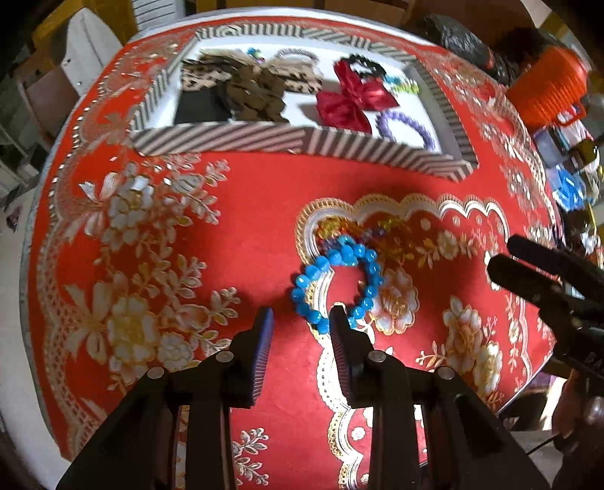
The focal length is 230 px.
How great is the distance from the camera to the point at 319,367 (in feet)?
0.481

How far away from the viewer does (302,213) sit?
17.2cm

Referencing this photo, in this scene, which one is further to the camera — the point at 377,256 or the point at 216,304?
the point at 377,256

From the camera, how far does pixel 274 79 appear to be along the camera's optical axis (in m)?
0.177

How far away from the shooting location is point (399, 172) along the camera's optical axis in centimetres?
19.9

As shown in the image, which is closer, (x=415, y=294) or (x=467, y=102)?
(x=415, y=294)

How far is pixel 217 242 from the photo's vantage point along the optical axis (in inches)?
6.19

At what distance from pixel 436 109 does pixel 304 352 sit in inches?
12.64

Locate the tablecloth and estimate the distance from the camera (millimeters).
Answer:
(234, 210), 165 millimeters

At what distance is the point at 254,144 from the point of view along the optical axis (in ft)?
0.556

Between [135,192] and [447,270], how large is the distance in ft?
0.931

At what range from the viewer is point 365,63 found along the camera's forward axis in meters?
0.241

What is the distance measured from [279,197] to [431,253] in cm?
13.8

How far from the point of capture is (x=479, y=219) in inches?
8.14

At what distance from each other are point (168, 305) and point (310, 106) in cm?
22.0

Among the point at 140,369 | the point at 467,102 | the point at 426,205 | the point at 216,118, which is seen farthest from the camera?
the point at 467,102

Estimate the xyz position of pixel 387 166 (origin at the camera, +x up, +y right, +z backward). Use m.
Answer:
(0.082, 0.080, -0.198)

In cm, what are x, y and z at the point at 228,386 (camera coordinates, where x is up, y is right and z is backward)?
(-4.6, -2.6, -6.7)
